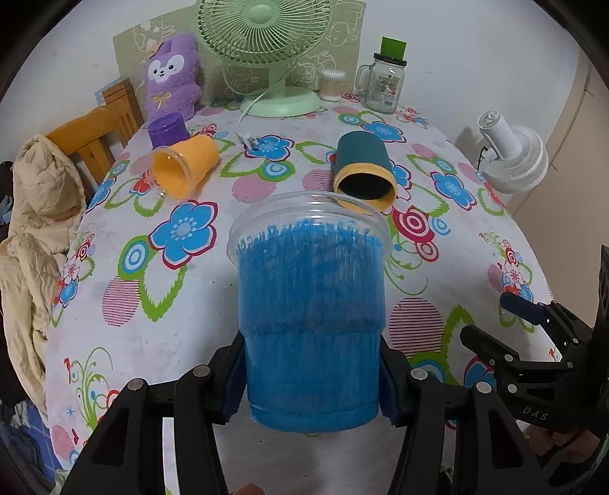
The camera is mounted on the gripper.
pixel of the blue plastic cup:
[308, 312]
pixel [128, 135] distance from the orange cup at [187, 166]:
43.8 centimetres
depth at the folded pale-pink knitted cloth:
folded pale-pink knitted cloth not visible
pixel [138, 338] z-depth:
16.5 centimetres
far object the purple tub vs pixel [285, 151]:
pixel [285, 151]
